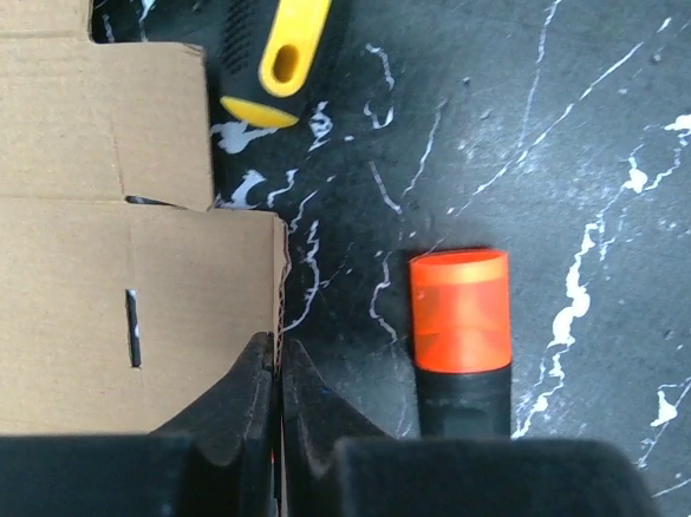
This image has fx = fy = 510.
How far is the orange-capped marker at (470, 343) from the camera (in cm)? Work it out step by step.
True size ≈ 2.6 cm
Edge pixels: (414, 346), (509, 342)
Apparent size = √((509 - 414)² + (346 - 342)²) = 95 px
Depth = focal length · true size / apparent size = 510 · 2.6 / 95 = 14.0 cm
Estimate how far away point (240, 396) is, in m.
0.098
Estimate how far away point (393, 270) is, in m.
0.158
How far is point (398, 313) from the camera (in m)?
0.162
